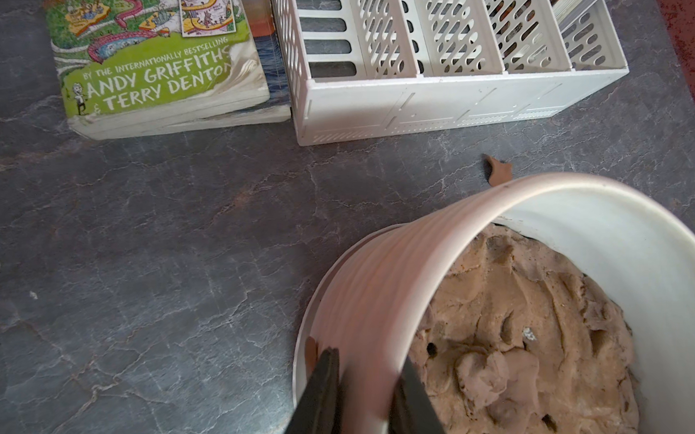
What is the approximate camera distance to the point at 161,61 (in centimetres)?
20.3

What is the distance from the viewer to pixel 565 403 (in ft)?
0.500

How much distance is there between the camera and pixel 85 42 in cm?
19.7

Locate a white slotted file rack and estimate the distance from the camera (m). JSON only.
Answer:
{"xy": [442, 102], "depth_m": 0.234}

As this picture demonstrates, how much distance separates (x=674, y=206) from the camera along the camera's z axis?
373 millimetres

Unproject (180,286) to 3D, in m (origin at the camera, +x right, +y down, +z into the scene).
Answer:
(-0.126, 0.049, 0.223)

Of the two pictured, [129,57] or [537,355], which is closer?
[537,355]

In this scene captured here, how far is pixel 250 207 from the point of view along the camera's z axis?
0.796ft

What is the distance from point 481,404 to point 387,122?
0.205 meters

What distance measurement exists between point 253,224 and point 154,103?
10.5 centimetres

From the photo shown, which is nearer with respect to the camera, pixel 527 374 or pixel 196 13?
pixel 527 374

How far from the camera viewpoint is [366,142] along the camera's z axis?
0.906 ft

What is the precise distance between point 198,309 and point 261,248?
6.1cm

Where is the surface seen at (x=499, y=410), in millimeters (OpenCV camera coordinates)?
(79, 94, 145)

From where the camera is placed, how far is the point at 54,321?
0.203m

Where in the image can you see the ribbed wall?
(374, 284)

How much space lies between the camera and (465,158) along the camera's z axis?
30.1cm

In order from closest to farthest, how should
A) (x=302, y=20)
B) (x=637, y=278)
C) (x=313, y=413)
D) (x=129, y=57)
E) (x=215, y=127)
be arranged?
(x=313, y=413)
(x=637, y=278)
(x=129, y=57)
(x=215, y=127)
(x=302, y=20)

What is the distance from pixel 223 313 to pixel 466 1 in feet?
1.066
